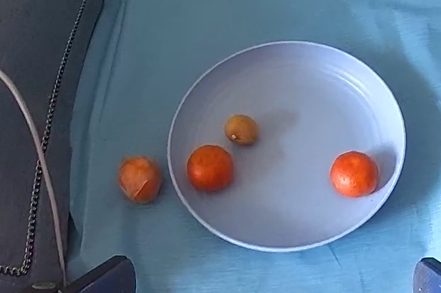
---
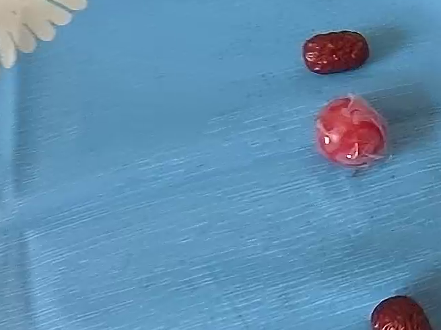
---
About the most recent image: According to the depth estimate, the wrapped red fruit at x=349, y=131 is 8.0 inches from the camera.
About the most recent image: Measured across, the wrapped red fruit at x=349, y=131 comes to 1.2 inches.
